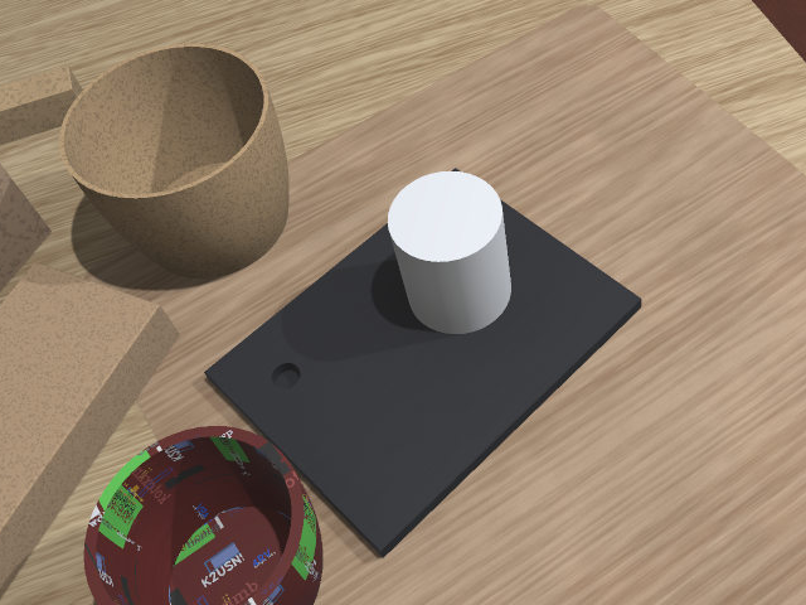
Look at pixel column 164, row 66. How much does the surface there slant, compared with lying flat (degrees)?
89°

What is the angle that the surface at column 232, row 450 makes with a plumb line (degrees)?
1°

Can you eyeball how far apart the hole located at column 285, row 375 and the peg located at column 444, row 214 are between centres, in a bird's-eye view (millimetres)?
99 mm

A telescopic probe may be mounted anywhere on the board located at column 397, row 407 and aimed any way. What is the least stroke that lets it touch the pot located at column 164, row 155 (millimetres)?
38 mm

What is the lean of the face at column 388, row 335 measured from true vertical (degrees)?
90°

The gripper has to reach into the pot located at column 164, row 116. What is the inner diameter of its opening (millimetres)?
102 mm

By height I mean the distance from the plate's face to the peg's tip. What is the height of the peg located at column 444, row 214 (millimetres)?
62 mm

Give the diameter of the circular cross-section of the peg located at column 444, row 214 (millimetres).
54 mm

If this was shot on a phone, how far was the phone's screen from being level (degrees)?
35°

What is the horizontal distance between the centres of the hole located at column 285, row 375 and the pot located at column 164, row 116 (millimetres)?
124 mm

